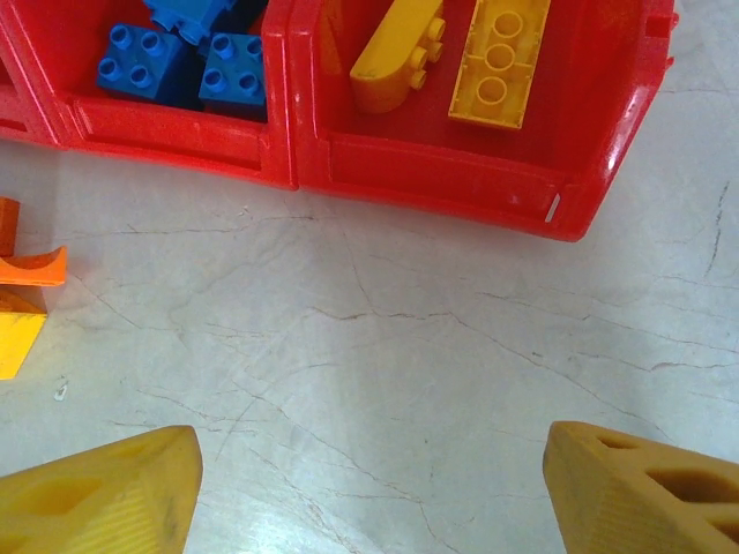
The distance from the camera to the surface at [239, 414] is 0.221 m.
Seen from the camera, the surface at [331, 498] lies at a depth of 0.210 m.
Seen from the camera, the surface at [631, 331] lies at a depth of 0.201 m.
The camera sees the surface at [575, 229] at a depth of 0.177 m.
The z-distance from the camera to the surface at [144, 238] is 0.240 m.
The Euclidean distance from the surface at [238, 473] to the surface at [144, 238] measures 0.130 m.
